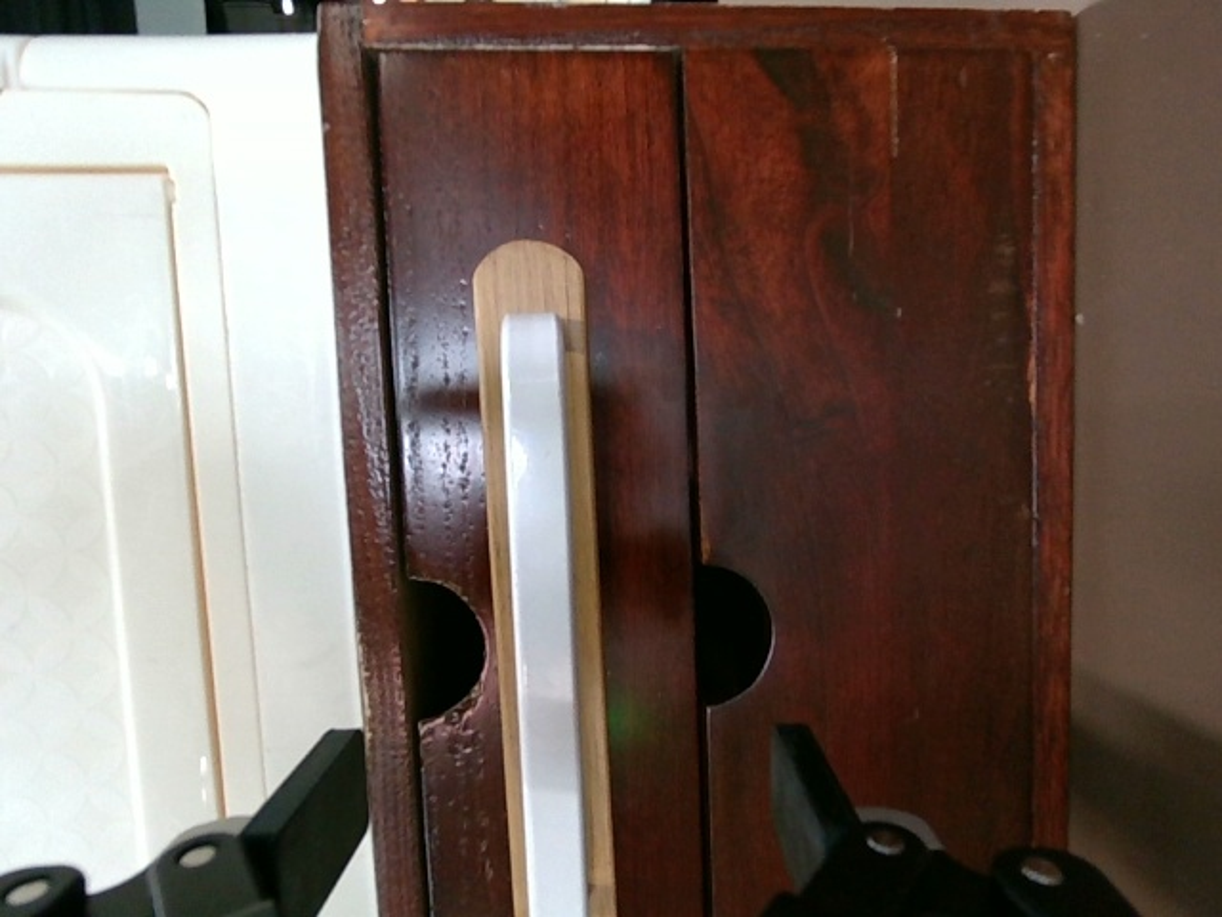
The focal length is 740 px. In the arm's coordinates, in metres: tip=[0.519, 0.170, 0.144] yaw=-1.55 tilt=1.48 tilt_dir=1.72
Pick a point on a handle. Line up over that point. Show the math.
Handle: at (539, 612)
Where the gripper would land: (1188, 664)
Error right in the image ≈ -0.015 m
Error up in the image ≈ 0.015 m
Image right, in the arm's axes = (cos(yaw), sin(yaw)) = (cos(-1.55), sin(-1.55)) = (0.021, -1.000)
Image up, in the arm's axes = (-sin(yaw), cos(yaw)) = (1.000, 0.021)
Move = error right × image right + error up × image up = -0.015 × (0.021, -1.000) + 0.015 × (1.000, 0.021) = (0.015, 0.015) m
Goal = tip + move = (0.519, 0.170) + (0.015, 0.015) = (0.534, 0.185) m
Distance to move = √(0.015² + 0.015²) = 0.021 m
Lined up before moving (within 0.02 m)? 0.021 ≥ 0.02, so no
